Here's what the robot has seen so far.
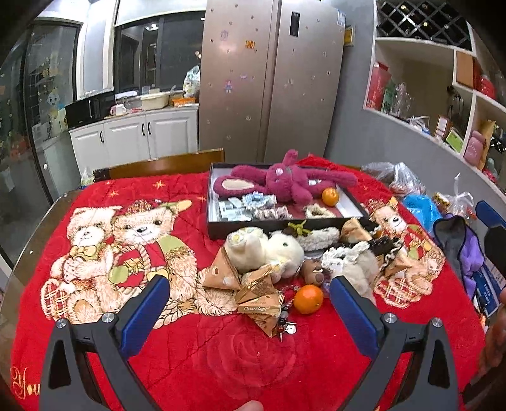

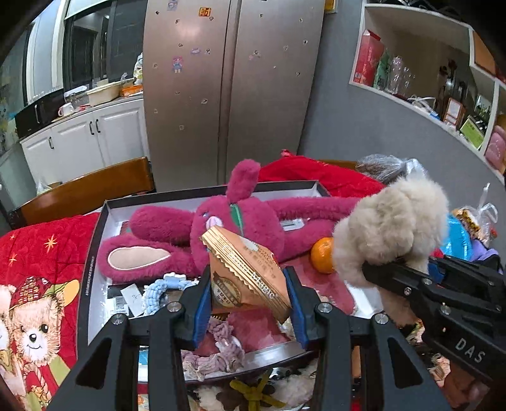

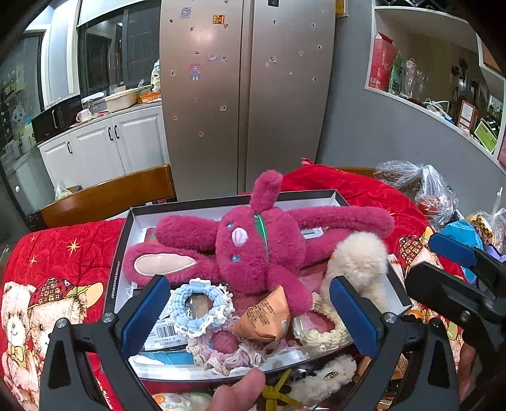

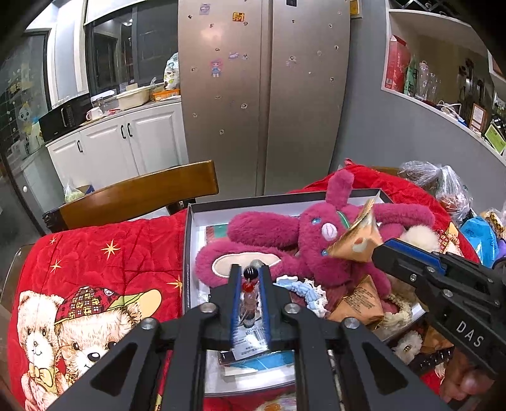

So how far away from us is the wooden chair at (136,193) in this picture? 0.373 metres
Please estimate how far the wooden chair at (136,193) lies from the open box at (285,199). 0.318 metres
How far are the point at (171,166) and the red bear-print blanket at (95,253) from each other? 1.337 metres
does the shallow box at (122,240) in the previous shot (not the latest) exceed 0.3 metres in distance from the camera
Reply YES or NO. NO
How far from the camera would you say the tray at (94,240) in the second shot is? 0.169 metres
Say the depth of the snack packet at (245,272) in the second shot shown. 0.086 metres
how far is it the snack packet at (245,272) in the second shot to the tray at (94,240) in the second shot 0.193 metres
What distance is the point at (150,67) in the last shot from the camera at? 1.125 metres
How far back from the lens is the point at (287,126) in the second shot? 1.037 metres
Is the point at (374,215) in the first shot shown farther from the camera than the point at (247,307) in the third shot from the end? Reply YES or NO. YES
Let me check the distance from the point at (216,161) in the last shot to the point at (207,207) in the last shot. 0.868 metres
